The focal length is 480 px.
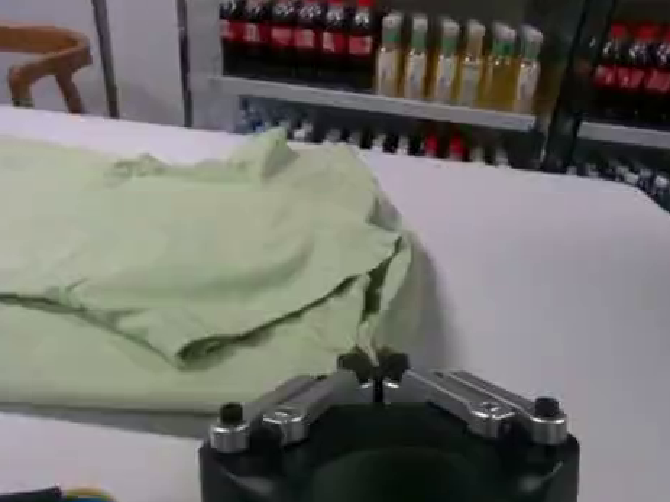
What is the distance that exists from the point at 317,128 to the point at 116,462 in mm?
1367

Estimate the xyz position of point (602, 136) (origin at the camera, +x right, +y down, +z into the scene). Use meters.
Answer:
(0.704, -0.300, 1.221)

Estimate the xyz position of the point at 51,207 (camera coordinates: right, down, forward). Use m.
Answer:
(-0.238, -0.036, 0.415)

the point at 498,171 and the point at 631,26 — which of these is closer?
the point at 498,171

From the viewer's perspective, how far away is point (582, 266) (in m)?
0.394

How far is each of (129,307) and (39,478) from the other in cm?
11.1

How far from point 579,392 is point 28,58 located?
2.136 meters

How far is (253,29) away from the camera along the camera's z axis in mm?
1274

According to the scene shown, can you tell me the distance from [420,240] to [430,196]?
0.362 feet

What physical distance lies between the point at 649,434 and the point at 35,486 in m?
0.288

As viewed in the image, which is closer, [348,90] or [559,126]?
[559,126]

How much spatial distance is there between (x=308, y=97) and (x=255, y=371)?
1146mm

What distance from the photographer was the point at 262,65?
4.363 ft

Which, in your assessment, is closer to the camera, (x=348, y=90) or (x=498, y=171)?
(x=498, y=171)

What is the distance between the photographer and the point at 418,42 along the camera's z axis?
1.230 m

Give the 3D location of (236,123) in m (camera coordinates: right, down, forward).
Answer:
(-0.306, -0.397, 1.525)

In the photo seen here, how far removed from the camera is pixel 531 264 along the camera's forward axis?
393 mm

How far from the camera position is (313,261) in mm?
336

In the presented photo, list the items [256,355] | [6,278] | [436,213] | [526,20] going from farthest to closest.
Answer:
1. [526,20]
2. [436,213]
3. [6,278]
4. [256,355]

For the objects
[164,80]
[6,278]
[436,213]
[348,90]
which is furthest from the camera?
[164,80]

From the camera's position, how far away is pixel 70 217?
1.313ft

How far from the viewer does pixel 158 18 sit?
185.3cm

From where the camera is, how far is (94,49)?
6.409 ft
